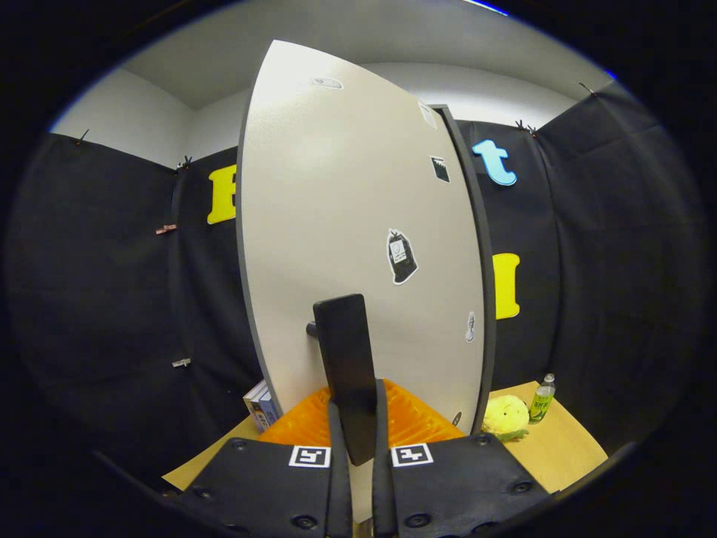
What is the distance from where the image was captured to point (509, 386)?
0.805m

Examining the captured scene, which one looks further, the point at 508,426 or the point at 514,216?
the point at 514,216

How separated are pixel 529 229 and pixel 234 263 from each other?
1196 mm

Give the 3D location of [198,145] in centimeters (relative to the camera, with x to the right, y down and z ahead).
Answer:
(-90.7, -81.8, 99.0)

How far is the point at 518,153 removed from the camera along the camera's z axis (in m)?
0.809

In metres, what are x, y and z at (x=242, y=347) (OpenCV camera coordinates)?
(-0.464, 0.354, 0.850)

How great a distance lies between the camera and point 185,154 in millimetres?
985

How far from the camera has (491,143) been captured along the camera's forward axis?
0.822 metres

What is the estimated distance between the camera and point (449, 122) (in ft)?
1.037

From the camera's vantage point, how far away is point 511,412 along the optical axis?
1.408 feet

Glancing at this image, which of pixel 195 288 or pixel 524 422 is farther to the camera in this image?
pixel 195 288

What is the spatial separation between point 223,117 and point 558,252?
1903 millimetres

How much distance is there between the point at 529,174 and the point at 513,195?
177mm

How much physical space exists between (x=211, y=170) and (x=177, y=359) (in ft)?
3.248

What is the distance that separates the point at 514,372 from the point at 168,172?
197.8 cm

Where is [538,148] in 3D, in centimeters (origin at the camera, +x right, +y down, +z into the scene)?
(85.6, -68.1, 79.1)

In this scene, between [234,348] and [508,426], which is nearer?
[508,426]

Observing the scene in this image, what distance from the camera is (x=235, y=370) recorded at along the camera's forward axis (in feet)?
2.774

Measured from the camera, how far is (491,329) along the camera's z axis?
12.30 inches

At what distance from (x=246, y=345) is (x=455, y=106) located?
155.3 centimetres

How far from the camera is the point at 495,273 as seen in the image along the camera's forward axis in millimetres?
822
